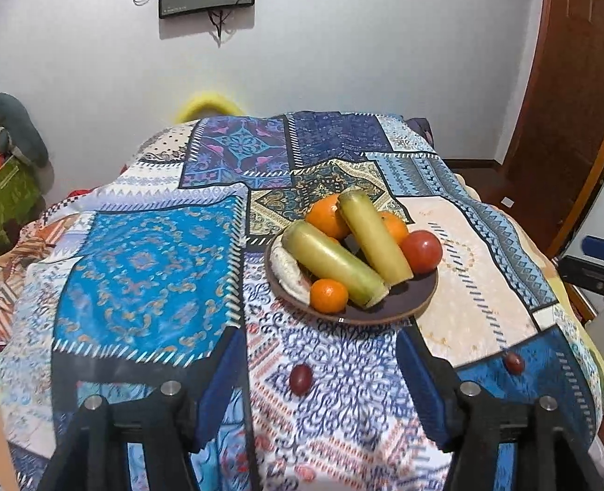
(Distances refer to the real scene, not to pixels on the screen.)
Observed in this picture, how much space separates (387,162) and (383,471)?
50.3 centimetres

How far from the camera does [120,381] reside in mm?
203

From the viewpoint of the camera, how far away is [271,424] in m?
0.193

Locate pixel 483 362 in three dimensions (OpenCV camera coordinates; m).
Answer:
(0.183, 0.118, 0.232)

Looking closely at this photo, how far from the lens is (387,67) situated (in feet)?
4.072

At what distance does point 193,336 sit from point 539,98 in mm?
2319

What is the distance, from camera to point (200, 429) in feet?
0.206

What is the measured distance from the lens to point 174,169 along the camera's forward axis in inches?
18.16

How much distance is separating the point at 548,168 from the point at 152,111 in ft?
7.894

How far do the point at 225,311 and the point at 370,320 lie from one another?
0.440 feet

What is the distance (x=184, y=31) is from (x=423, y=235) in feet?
4.124

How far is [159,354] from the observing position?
0.235 metres

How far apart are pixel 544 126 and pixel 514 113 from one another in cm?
28.1

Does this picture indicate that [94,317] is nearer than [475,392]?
No

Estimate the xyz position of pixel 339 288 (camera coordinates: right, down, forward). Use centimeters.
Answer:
(3.3, 3.7, 24.5)

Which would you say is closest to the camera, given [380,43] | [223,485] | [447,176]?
[223,485]

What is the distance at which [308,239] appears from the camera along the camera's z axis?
0.273 metres

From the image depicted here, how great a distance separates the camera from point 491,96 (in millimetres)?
1480

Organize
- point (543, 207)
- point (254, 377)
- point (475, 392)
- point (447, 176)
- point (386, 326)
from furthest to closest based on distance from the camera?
point (543, 207)
point (447, 176)
point (386, 326)
point (254, 377)
point (475, 392)

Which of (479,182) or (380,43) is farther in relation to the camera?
(479,182)

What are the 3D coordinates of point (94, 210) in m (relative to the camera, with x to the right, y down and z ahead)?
(-0.343, -0.060, 0.380)

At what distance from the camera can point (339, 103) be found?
52.56 inches

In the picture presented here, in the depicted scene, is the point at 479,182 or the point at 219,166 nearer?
the point at 219,166
